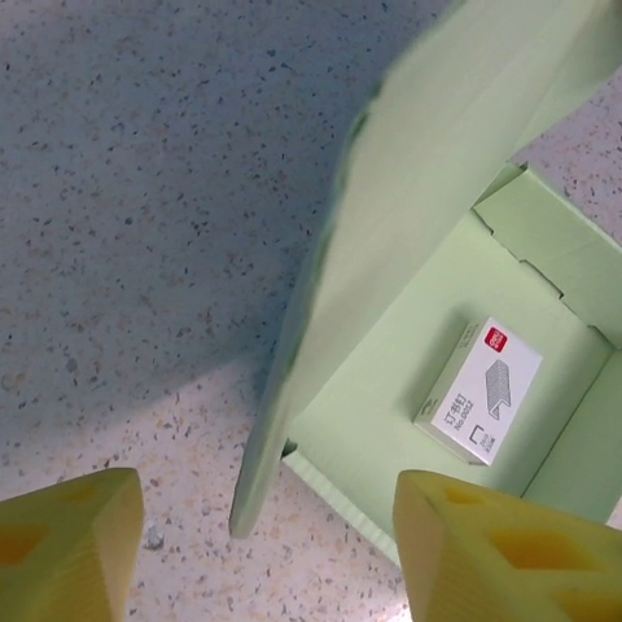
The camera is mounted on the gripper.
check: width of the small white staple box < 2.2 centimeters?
no

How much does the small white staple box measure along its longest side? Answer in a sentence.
That's around 5.5 centimeters.

